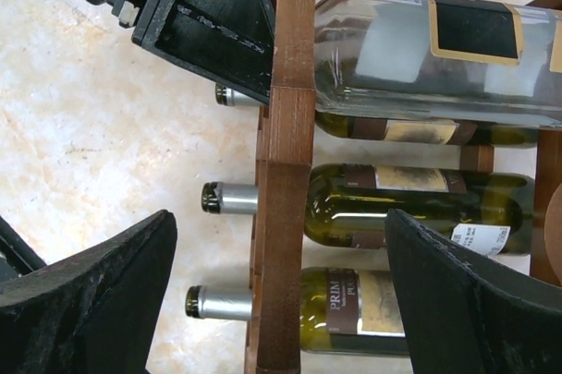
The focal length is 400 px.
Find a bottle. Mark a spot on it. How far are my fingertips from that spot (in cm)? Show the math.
Where the fingertips would meet: at (280, 217), depth ~ 14.9 cm
Bottle: at (425, 55), depth ~ 21.1 cm
Ahead = object depth - fingertip depth = 21.1 - 14.9 = 6.2 cm
Right of the fingertips ~ 7.5 cm
Down from the fingertips ~ -7.7 cm
Distance = sqrt(ahead**2 + right**2 + down**2) = sqrt(6.2**2 + 7.5**2 + (-7.7)**2) = 12.4 cm
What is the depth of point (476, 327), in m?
0.079
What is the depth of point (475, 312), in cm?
7.9
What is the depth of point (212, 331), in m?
0.390
